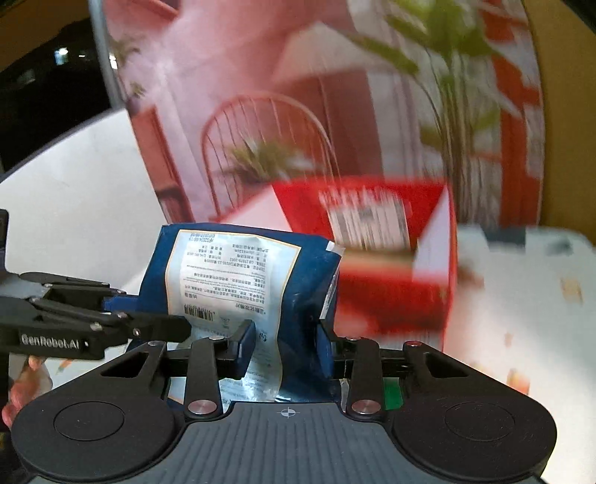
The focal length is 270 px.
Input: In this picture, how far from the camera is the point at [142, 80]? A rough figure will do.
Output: 73 cm
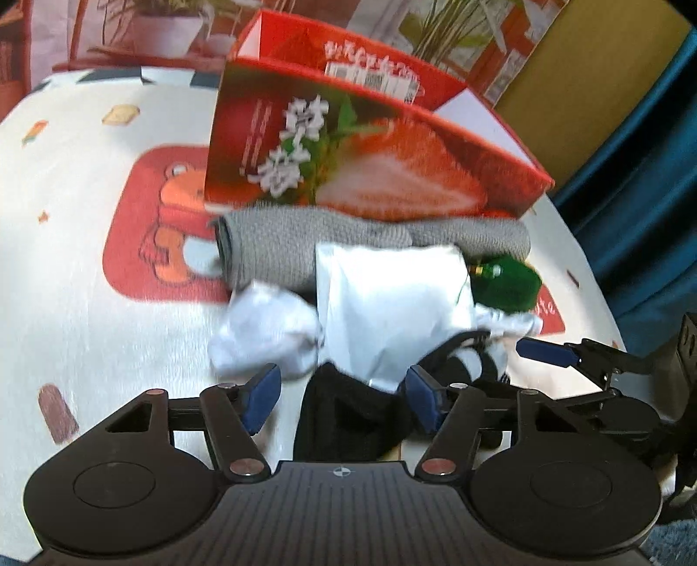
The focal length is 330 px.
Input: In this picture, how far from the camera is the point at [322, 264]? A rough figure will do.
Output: 18 cm
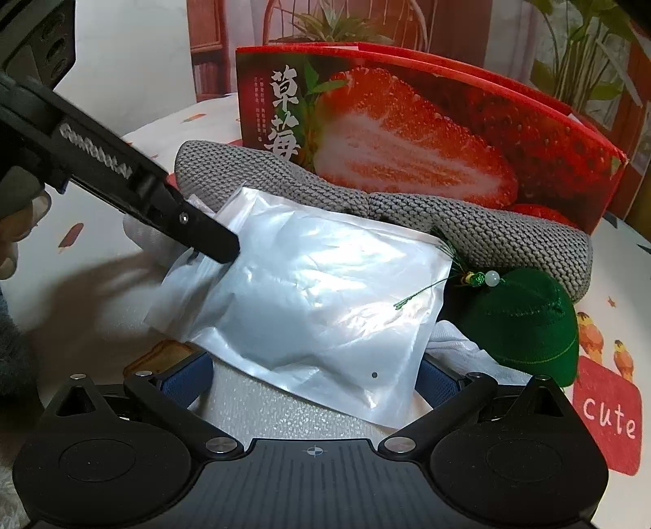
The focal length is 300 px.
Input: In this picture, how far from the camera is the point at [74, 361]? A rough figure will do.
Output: 15 cm
